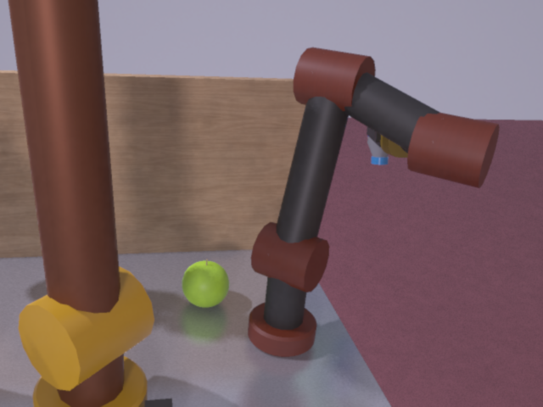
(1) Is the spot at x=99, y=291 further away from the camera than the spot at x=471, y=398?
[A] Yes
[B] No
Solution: B
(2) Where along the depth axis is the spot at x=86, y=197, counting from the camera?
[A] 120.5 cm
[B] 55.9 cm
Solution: B
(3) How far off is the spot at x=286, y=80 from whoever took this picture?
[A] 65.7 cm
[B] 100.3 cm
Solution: B
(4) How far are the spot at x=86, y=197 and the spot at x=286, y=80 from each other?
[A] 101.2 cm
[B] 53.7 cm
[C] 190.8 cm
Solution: B
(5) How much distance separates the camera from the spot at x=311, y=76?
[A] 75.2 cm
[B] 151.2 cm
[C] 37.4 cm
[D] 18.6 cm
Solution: A
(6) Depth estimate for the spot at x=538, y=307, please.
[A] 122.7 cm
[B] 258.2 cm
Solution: B
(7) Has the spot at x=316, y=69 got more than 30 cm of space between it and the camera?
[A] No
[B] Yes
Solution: B
